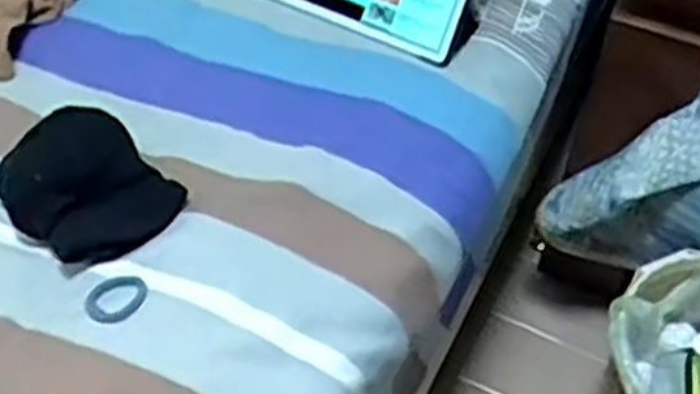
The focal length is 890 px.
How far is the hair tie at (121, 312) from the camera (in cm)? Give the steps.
Opposite edges: (85, 299), (145, 299)
Actual span ≈ 4.3 cm
Span in pixels = 145 - 85 = 60 px
Depth = focal length × actual span / span in pixels = 890 × 4.3 / 60 = 63.8 cm
